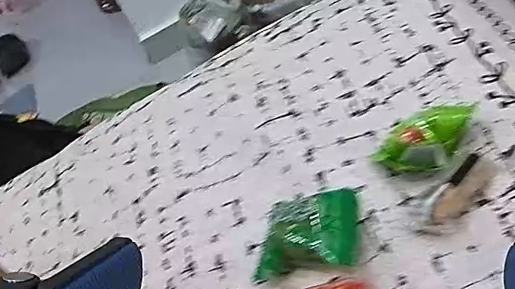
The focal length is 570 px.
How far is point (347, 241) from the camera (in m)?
0.290
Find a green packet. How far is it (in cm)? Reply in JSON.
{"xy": [311, 231], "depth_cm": 29.4}
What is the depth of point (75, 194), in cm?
43.4
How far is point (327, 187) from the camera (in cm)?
33.4
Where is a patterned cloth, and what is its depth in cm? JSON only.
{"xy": [290, 111], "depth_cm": 39.6}
